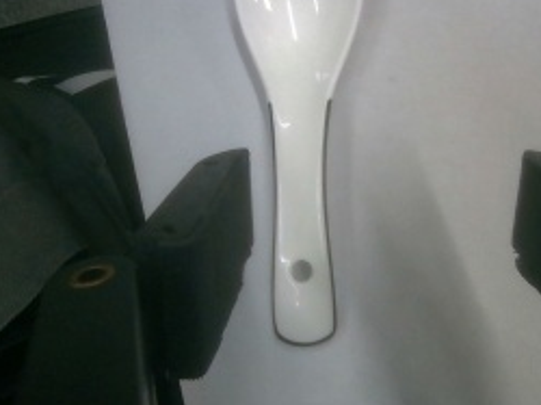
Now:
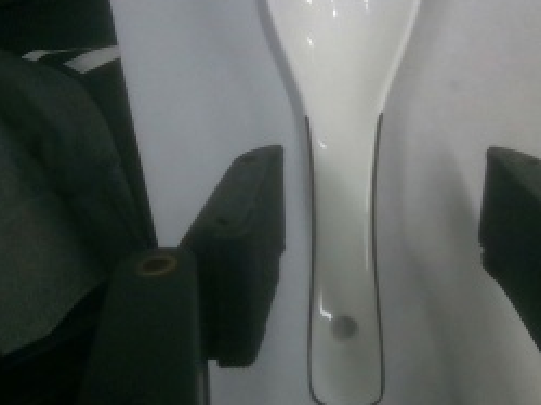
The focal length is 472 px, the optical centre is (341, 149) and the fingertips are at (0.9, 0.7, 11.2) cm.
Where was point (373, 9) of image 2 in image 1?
[323, 17]
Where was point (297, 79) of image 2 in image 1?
[261, 71]
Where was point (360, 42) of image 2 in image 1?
[312, 42]
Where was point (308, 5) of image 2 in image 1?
[268, 11]
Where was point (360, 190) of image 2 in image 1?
[313, 158]
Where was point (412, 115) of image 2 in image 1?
[358, 105]
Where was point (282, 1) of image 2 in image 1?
[247, 9]
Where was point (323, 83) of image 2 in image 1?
[283, 73]
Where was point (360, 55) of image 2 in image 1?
[312, 52]
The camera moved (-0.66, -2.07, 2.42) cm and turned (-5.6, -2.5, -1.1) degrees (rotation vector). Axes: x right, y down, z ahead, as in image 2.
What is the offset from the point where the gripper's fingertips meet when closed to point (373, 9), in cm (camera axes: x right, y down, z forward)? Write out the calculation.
Same point in image 1: (323, 17)
Lens distortion: small
Corrected for the turn = (323, 17) rotated by (5.6, 2.5, 1.1) degrees = (346, -34)
Parallax in y = -34 - 9 = -43 px
Pixels from centre = -34 - 149 = -183 px
Depth = (focal length * move down - pixels from centre * move ahead) / parallax = (472 * (-2.07) - (-183) * 2.42) / (-43) = (-977.04 - (-442.86)) / (-43) = -534.18 / (-43) = 12.4 cm
Right of the camera = (x - centre x) * depth / focal length = (373 - 341) * 12.4 / 472 = 0.8 cm
Down from the camera = (y - centre y) * depth / focal length = (9 - 149) * 12.4 / 472 = -3.7 cm
Offset = (right, down, depth) - fingertips = (0.8, -3.7, 12.4) - (0.9, 0.7, 11.2) = (-0.1, -4.4, 1.2) cm
If I closed now, would that point be between the fingertips? no
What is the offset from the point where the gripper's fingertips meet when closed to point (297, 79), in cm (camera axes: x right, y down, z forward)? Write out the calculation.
Same point in image 1: (261, 71)
Lens distortion: small
Corrected for the turn = (261, 71) rotated by (5.6, 2.5, 1.1) degrees = (283, 22)
Parallax in y = 22 - 79 = -57 px
Pixels from centre = 22 - 149 = -127 px
Depth = (focal length * move down - pixels from centre * move ahead) / parallax = (472 * (-2.07) - (-127) * 2.42) / (-57) = (-977.04 - (-307.34)) / (-57) = -669.7 / (-57) = 11.7 cm
Right of the camera = (x - centre x) * depth / focal length = (297 - 341) * 11.7 / 472 = -1.1 cm
Down from the camera = (y - centre y) * depth / focal length = (79 - 149) * 11.7 / 472 = -1.7 cm
Offset = (right, down, depth) - fingertips = (-1.1, -1.7, 11.7) - (0.9, 0.7, 11.2) = (-2.0, -2.4, 0.5) cm
If I closed now, would that point be between the fingertips? no
